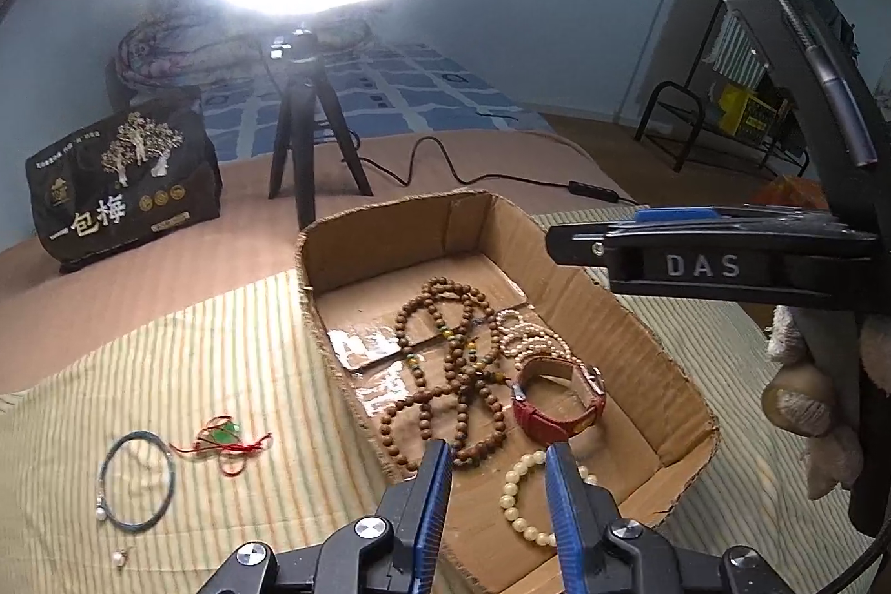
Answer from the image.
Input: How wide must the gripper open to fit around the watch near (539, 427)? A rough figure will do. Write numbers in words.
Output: two inches
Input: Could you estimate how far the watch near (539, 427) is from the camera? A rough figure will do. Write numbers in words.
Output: nine inches
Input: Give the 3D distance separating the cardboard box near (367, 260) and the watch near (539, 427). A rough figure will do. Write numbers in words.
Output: seven inches
